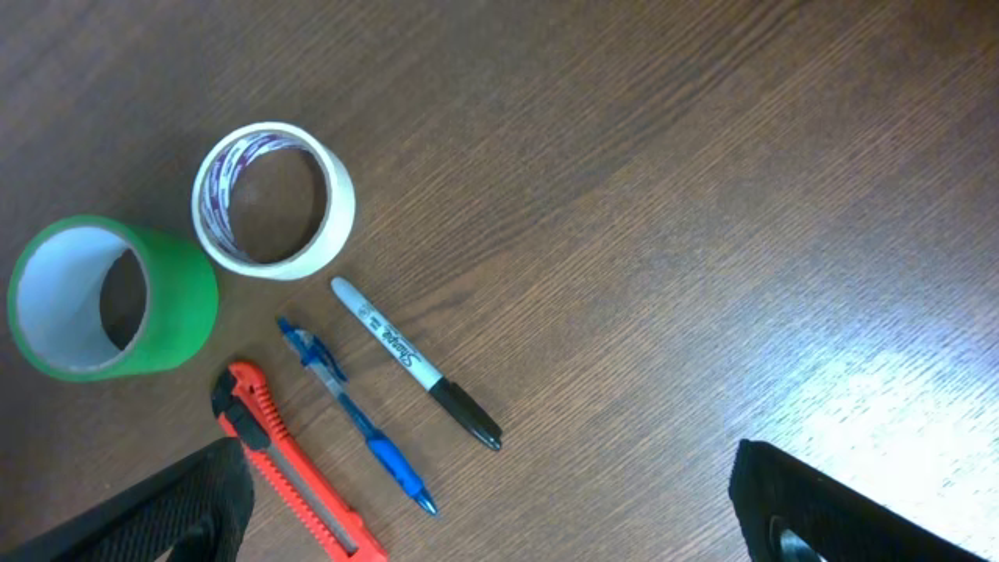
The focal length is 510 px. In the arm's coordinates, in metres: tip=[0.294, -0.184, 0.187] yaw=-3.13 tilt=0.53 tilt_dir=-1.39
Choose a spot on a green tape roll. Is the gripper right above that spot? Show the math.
Green tape roll: at (67, 258)
Spot straight below the gripper: (530, 372)
Gap right in the image: about -0.264 m
Gap up in the image: about 0.064 m
Image right, in the arm's axes = (cos(yaw), sin(yaw)) = (cos(-3.13), sin(-3.13)) = (-1.000, -0.012)
Image up, in the arm's axes = (-sin(yaw), cos(yaw)) = (0.012, -1.000)
Move = gap right * image right + gap up * image up = -0.264 * (-1.000, -0.012) + 0.064 * (0.012, -1.000) = (0.265, -0.061) m
Target = tip + move = (0.294, -0.184) + (0.265, -0.061) = (0.559, -0.245) m
Length of the move = sqrt(0.265^2 + (-0.061)^2) = 0.272 m
Lined up (within 0.02 m)? 0.272 >= 0.02, so no
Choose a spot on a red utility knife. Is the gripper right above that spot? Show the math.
Red utility knife: at (244, 408)
Spot straight below the gripper: (530, 372)
Gap right in the image: about -0.167 m
Gap up in the image: about -0.022 m
Image right, in the arm's axes = (cos(yaw), sin(yaw)) = (cos(-3.13), sin(-3.13)) = (-1.000, -0.012)
Image up, in the arm's axes = (-sin(yaw), cos(yaw)) = (0.012, -1.000)
Move = gap right * image right + gap up * image up = -0.167 * (-1.000, -0.012) + (-0.022) * (0.012, -1.000) = (0.167, 0.024) m
Target = tip + move = (0.294, -0.184) + (0.167, 0.024) = (0.461, -0.160) m
Length of the move = sqrt(0.167^2 + 0.024^2) = 0.169 m
Lined up (within 0.02 m)? 0.169 >= 0.02, so no
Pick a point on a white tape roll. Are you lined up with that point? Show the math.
White tape roll: at (252, 141)
Spot straight below the gripper: (530, 372)
Gap right in the image: about -0.165 m
Gap up in the image: about 0.136 m
Image right, in the arm's axes = (cos(yaw), sin(yaw)) = (cos(-3.13), sin(-3.13)) = (-1.000, -0.012)
Image up, in the arm's axes = (-sin(yaw), cos(yaw)) = (0.012, -1.000)
Move = gap right * image right + gap up * image up = -0.165 * (-1.000, -0.012) + 0.136 * (0.012, -1.000) = (0.167, -0.134) m
Target = tip + move = (0.294, -0.184) + (0.167, -0.134) = (0.461, -0.318) m
Length of the move = sqrt(0.167^2 + (-0.134)^2) = 0.214 m
Lined up (within 0.02 m)? 0.214 >= 0.02, so no
